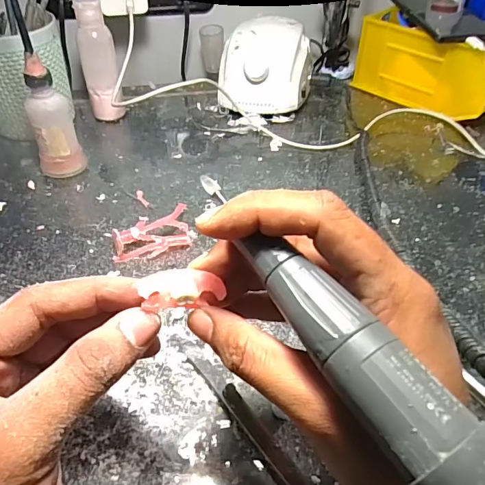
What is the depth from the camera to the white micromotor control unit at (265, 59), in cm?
52.9
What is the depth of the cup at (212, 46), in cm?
55.4
